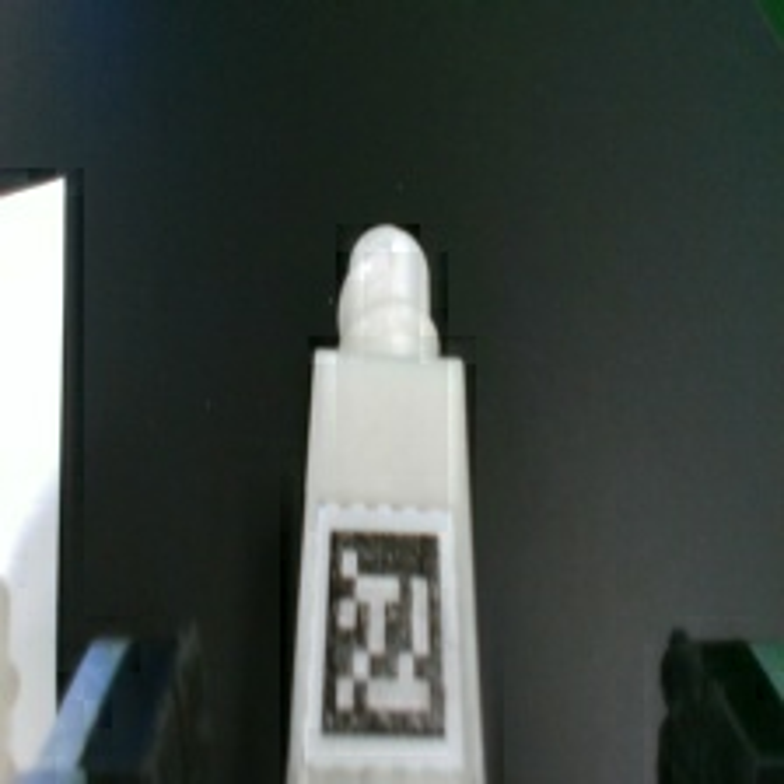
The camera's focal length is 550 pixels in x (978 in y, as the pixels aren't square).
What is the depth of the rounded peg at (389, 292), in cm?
13.3
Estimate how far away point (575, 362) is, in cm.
15.4
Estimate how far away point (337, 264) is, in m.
0.161
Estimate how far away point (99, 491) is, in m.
0.133
